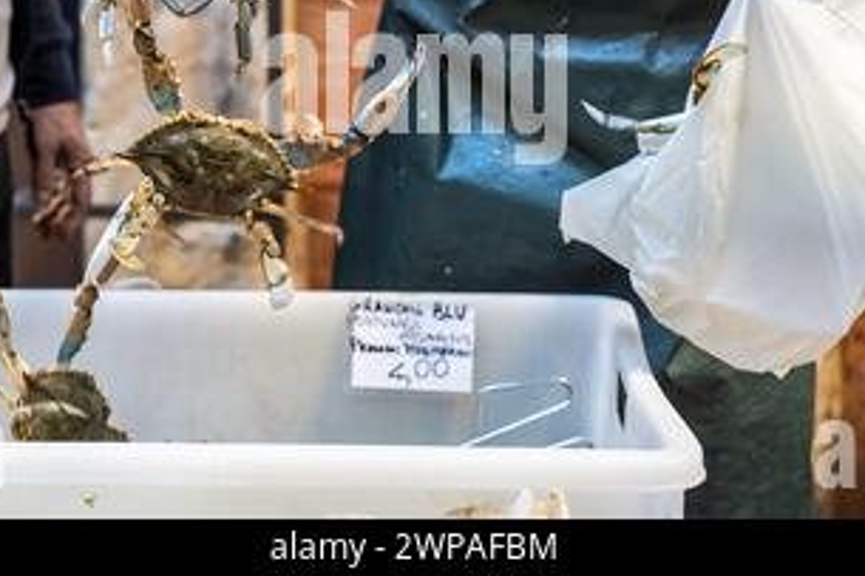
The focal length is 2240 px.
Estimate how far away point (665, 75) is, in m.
1.761
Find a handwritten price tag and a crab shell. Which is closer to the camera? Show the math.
Handwritten price tag: at (412, 344), depth ≈ 166.0 cm
Crab shell: at (214, 165), depth ≈ 149.8 cm
Comparison: 149.8 < 166.0
Answer: crab shell
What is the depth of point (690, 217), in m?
1.443
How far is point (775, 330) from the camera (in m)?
1.450
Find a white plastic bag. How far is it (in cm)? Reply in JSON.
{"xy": [801, 134], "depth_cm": 142.2}
